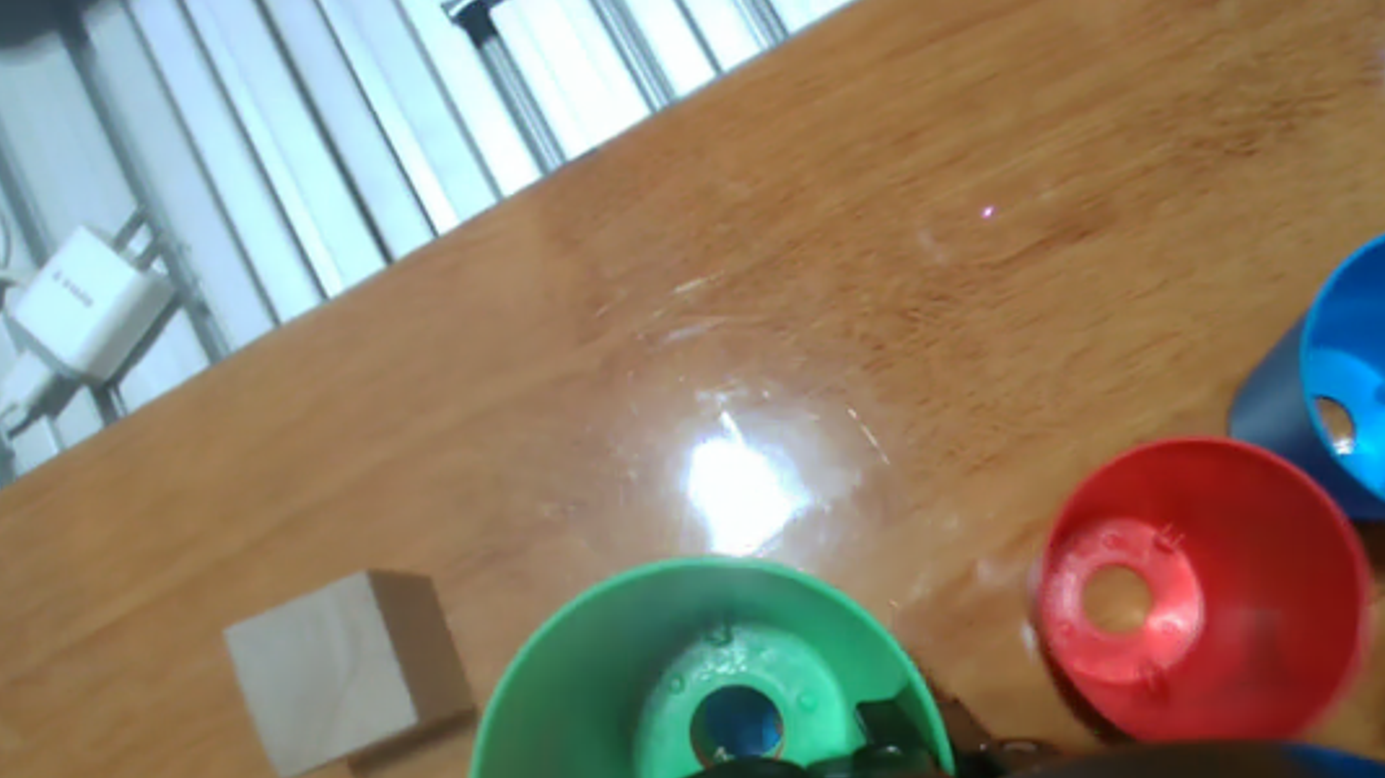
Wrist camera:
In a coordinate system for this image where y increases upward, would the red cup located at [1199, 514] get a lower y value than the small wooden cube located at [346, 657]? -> No.
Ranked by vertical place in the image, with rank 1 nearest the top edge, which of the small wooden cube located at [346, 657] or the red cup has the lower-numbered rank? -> The red cup.
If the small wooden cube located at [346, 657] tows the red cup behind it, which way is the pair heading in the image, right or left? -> Left.
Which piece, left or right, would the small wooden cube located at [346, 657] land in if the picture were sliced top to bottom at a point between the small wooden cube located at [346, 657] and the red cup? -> Left.
